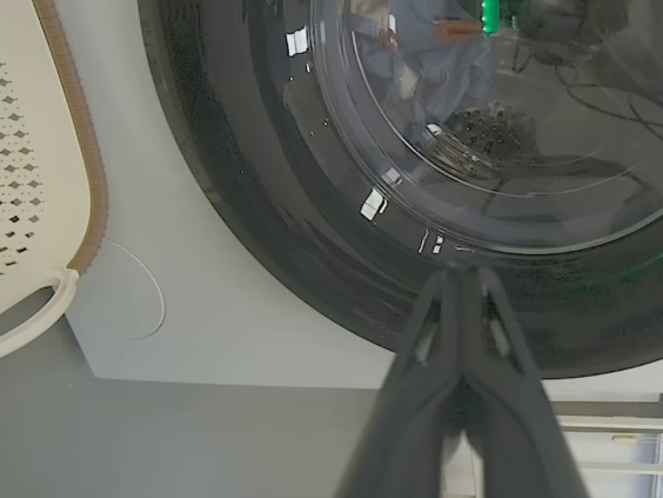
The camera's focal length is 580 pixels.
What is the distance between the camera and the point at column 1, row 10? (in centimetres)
Approx. 41.5 centimetres
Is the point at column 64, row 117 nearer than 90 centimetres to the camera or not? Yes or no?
Yes
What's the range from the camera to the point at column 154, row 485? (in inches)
Approx. 29.3 inches
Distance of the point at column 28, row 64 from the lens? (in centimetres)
Approx. 43.1 centimetres
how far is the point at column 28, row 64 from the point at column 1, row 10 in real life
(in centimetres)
Approx. 3.7 centimetres
